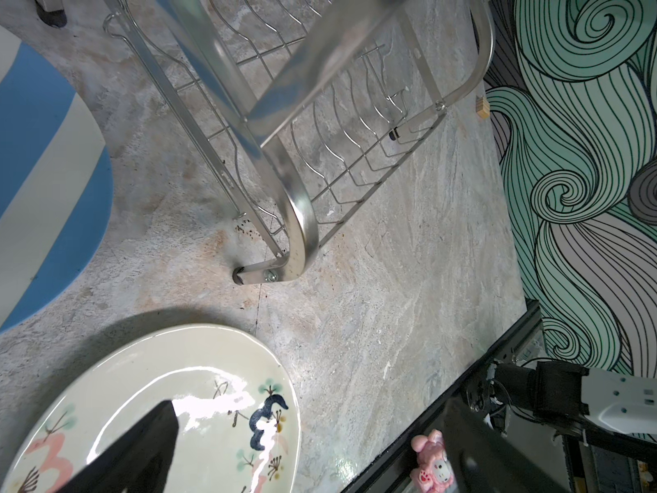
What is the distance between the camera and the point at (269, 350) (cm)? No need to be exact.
24
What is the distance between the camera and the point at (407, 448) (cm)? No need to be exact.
37
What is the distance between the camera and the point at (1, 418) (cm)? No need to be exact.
15
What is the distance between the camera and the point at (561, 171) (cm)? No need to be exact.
65
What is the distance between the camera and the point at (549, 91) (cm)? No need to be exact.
64
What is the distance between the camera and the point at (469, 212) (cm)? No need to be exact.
55
